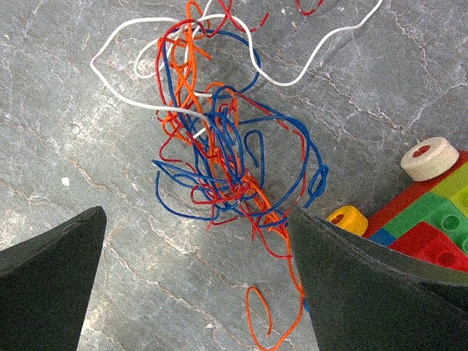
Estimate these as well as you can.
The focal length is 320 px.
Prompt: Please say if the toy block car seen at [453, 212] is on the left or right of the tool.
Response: right

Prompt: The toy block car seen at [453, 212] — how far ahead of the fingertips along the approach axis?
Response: 0.5 cm

